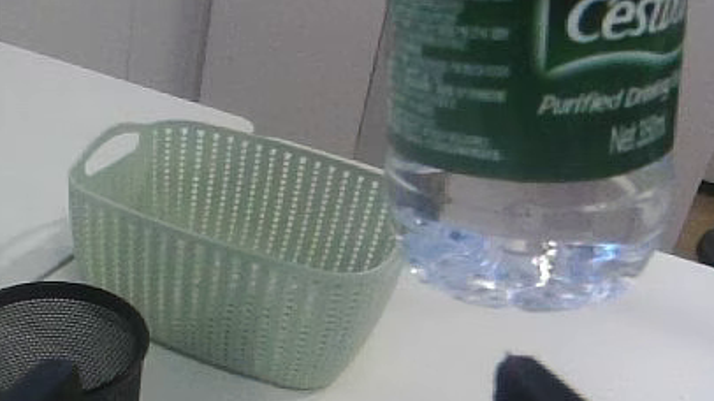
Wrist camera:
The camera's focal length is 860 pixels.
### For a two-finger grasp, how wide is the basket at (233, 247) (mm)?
199 millimetres.

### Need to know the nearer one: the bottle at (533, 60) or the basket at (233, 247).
The bottle.

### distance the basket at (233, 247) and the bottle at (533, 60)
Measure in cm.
33.0 centimetres.

